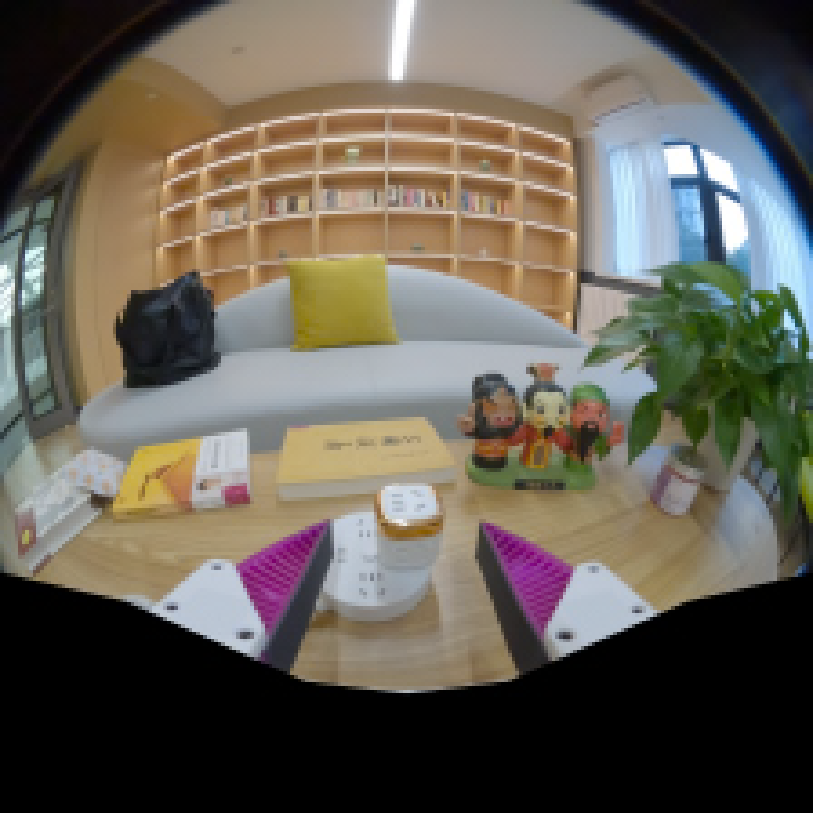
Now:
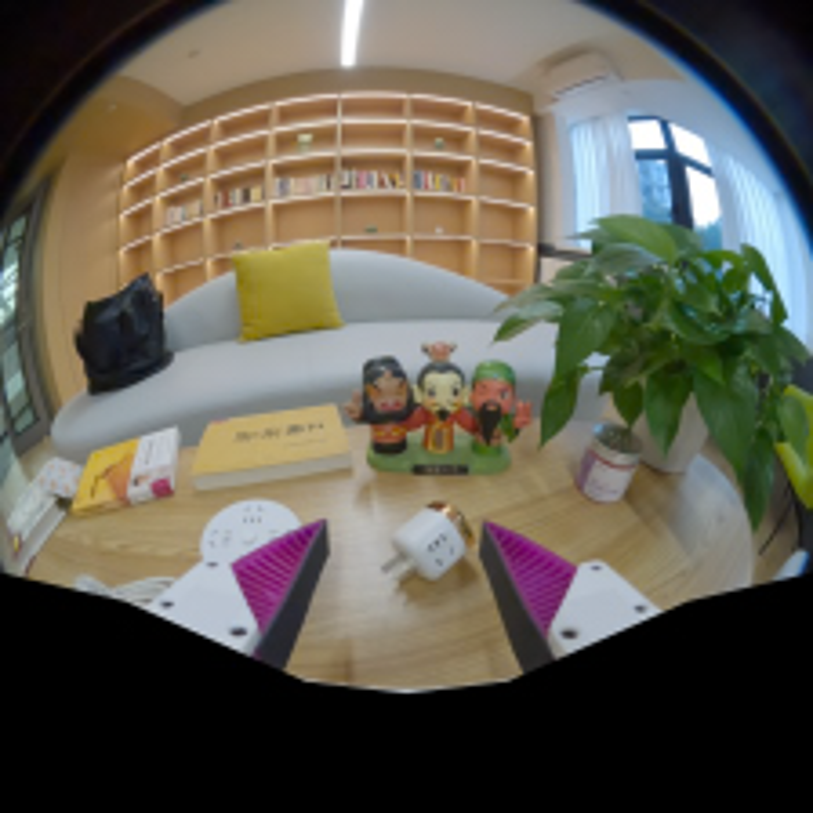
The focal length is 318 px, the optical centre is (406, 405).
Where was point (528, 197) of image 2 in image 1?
[569, 223]
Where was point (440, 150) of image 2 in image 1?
[486, 172]
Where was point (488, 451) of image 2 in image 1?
[579, 468]
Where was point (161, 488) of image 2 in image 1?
[237, 495]
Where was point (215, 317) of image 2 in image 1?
[267, 323]
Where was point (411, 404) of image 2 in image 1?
[519, 421]
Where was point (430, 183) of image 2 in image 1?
[476, 204]
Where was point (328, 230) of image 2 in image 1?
[375, 246]
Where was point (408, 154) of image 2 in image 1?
[455, 174]
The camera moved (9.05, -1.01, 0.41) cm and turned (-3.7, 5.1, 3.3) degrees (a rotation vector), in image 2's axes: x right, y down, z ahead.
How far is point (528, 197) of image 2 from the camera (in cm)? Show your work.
Match in image 1: (569, 223)
Lens distortion: too large to triangulate
Depth by eye ≈ 227.3 cm
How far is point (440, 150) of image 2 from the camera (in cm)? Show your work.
Match in image 1: (486, 172)
Lens distortion: too large to triangulate
Depth by eye ≈ 203.0 cm
